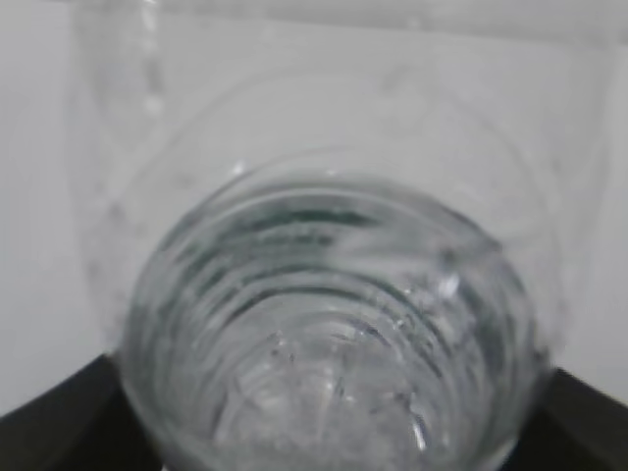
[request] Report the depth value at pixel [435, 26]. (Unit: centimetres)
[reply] roughly 38.8 cm
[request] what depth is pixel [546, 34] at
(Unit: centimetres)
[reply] roughly 37.3 cm
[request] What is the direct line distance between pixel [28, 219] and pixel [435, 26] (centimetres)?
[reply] roughly 32.2 cm
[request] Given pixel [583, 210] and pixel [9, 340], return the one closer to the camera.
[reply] pixel [9, 340]
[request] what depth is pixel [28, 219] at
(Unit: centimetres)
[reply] roughly 21.5 cm
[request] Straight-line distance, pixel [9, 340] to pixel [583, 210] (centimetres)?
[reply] roughly 23.8 cm
